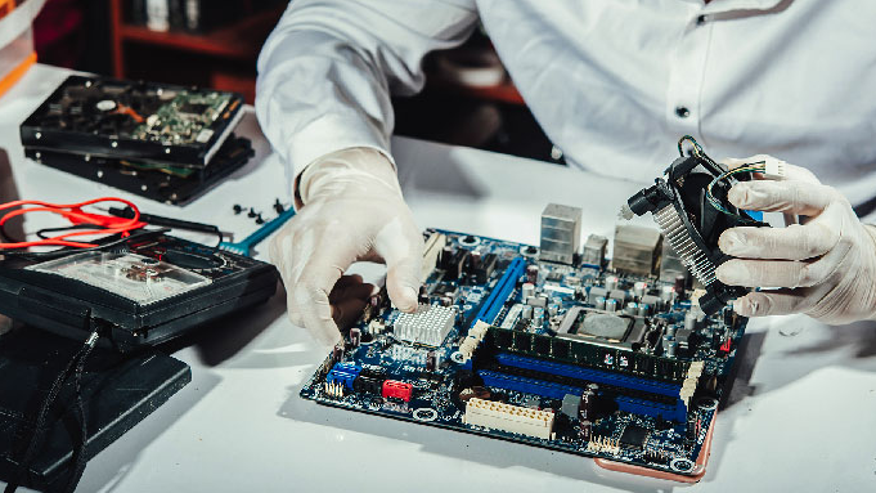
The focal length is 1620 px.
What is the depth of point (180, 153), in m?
1.18
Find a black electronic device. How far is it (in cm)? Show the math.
Pixel: (153, 173)
Edge pixels: (27, 155), (241, 167)
Size in pixels = √((241 - 27)² + (167 - 155)²) = 214 px
Physical size ≈ 15.8 cm
Depth = focal length × physical size / size in pixels = 1620 × 15.8 / 214 = 119.6 cm
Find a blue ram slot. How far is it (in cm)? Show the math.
Pixel: (566, 389)
Edge pixels: (479, 373), (684, 415)
Size in pixels = √((684 - 479)² + (415 - 373)²) = 209 px
Physical size ≈ 12.5 cm
Depth = focal length × physical size / size in pixels = 1620 × 12.5 / 209 = 96.9 cm
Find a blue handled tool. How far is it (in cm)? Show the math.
Pixel: (257, 234)
Edge pixels: (227, 251), (293, 213)
Size in pixels = √((293 - 227)² + (251 - 213)²) = 76 px
Physical size ≈ 5.4 cm
Depth = focal length × physical size / size in pixels = 1620 × 5.4 / 76 = 115.1 cm
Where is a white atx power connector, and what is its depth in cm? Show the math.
Pixel: (510, 418)
Edge pixels: (465, 409), (552, 426)
Size in pixels = √((552 - 465)² + (426 - 409)²) = 89 px
Physical size ≈ 5.1 cm
Depth = focal length × physical size / size in pixels = 1620 × 5.1 / 89 = 92.8 cm
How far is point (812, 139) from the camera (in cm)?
125.2
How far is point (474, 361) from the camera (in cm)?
97.8
